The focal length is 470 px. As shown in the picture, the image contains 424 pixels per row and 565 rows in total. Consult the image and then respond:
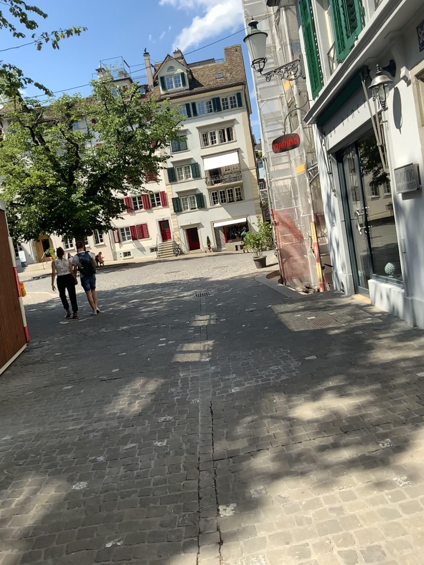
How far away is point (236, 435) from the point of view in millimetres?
3348

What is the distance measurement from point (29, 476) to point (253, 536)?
68.0 inches

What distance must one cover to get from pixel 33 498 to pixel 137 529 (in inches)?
32.9

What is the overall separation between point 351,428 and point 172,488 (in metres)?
1.21

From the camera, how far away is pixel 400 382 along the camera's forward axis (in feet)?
12.0

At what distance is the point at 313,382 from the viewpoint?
4.08 m

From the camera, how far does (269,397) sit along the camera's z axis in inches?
155

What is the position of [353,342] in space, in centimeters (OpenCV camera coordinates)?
(149, 65, 500)

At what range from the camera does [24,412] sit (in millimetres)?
4406

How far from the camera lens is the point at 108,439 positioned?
3.60m

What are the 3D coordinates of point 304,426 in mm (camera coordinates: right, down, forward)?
(633, 1001, 3254)

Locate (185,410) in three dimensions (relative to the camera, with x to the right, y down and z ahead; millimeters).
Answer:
(-231, 1095, 3984)

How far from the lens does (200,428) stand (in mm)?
3580

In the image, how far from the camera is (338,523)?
217 centimetres

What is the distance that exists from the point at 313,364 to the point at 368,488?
2.19 metres

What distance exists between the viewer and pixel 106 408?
426cm
